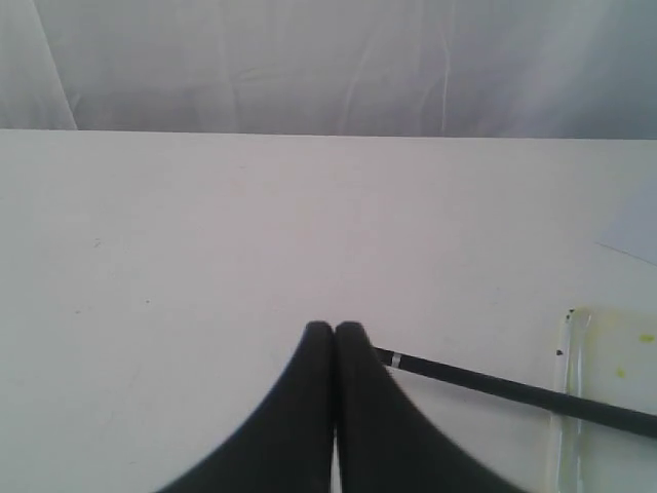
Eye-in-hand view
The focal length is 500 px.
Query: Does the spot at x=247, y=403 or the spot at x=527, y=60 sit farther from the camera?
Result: the spot at x=527, y=60
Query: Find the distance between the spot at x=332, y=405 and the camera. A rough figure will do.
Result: ~10 cm
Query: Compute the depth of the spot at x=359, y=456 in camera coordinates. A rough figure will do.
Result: ~7 cm
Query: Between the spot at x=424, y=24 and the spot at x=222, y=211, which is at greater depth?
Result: the spot at x=424, y=24
